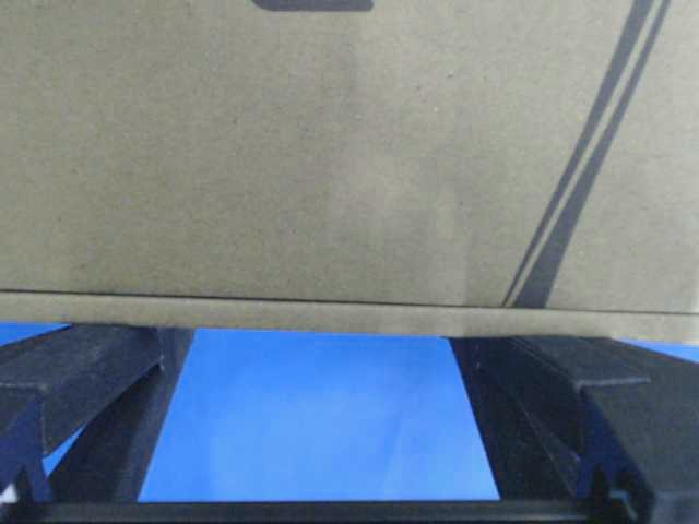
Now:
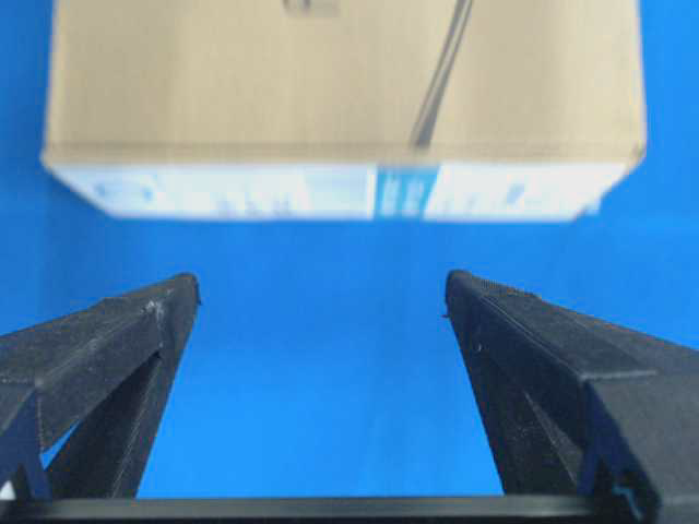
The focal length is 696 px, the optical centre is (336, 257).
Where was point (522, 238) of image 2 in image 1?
hidden
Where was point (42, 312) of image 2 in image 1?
hidden
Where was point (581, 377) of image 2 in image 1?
on the gripper
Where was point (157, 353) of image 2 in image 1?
on the gripper
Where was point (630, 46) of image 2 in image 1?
out of view
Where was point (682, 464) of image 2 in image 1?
on the gripper
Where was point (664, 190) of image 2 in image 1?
out of view
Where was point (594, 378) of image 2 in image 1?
on the gripper
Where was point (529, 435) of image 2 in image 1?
on the gripper
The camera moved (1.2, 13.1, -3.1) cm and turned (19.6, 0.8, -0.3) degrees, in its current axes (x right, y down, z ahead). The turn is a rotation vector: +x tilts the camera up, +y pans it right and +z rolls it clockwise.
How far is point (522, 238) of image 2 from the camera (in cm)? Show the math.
Match in image 1: hidden, so can't triangulate
Depth by eye ≈ 30.6 cm
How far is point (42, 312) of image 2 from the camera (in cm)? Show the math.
Match in image 1: hidden, so can't triangulate
Depth by eye ≈ 30.4 cm
